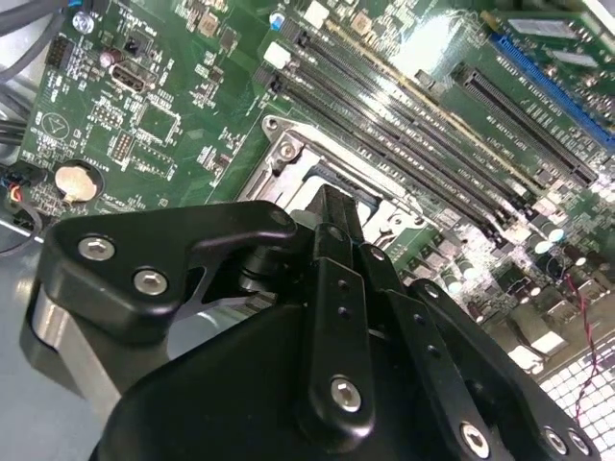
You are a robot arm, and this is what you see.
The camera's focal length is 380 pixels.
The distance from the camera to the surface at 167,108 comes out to 17.8 centimetres.
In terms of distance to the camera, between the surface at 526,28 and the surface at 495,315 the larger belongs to the surface at 495,315.
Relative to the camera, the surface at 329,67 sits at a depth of 16.7 centimetres.
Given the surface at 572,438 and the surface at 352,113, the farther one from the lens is the surface at 352,113.
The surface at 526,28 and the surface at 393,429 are 13.5 centimetres apart.
